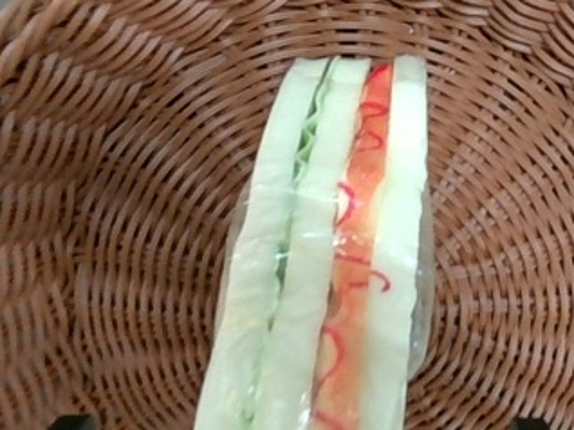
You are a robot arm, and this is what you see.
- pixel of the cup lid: No cup lid in this image.
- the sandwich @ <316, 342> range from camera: 6.7 in.
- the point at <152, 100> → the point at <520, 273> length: 5.9 in.
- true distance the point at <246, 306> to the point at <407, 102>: 3.3 in.
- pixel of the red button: No red button in this image.
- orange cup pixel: Can't see any orange cup.
